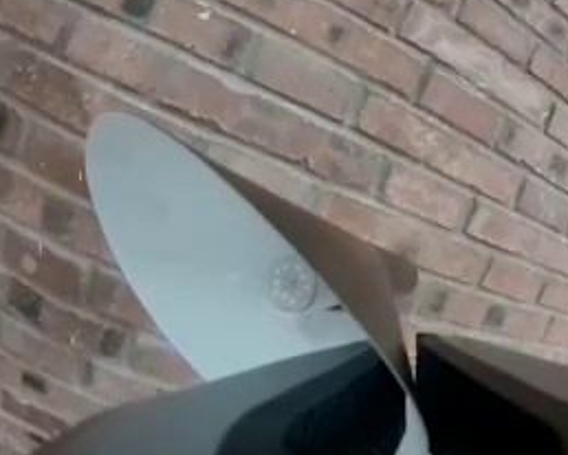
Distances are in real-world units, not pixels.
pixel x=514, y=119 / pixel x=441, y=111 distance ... 10.8 cm
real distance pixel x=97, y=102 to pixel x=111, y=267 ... 16.5 cm
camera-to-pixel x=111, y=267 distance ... 36.4 cm
